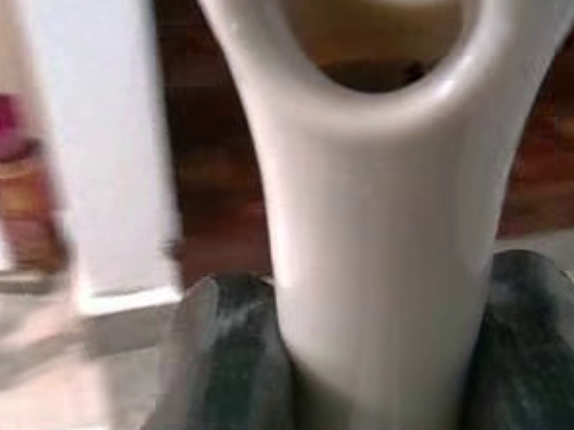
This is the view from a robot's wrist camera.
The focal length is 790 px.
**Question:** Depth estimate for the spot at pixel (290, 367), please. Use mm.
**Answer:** Estimated at 77 millimetres.

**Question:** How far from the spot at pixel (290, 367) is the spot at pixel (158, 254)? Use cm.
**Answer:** roughly 104.4 centimetres

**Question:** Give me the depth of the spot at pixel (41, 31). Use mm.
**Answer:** Somewhere near 903 millimetres.

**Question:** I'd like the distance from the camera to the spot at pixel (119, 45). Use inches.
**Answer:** Maybe 36.3 inches.

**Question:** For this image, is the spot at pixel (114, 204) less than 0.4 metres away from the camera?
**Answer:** No

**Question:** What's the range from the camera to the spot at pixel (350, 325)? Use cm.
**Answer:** It's 7.3 centimetres away.

